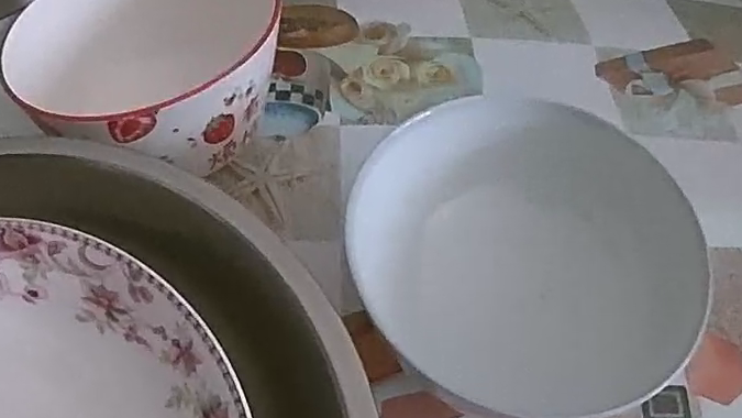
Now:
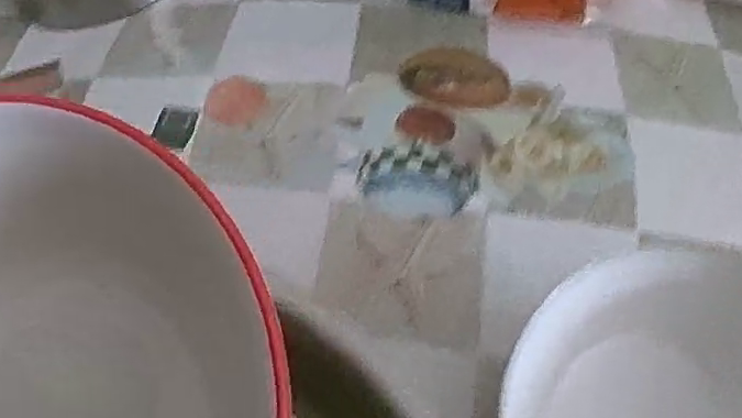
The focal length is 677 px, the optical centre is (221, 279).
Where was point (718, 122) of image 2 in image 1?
[565, 36]
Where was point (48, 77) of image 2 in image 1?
out of view
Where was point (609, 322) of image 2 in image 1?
[457, 173]
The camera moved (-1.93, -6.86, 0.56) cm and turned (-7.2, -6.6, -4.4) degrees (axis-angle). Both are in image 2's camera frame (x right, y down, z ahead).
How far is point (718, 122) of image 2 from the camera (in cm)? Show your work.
Match in image 1: (565, 36)
Lens distortion: too large to triangulate
Estimated depth ≈ 25.3 cm
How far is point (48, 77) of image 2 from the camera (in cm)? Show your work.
Match in image 1: out of view, so can't triangulate
Estimated depth ≈ 35.5 cm
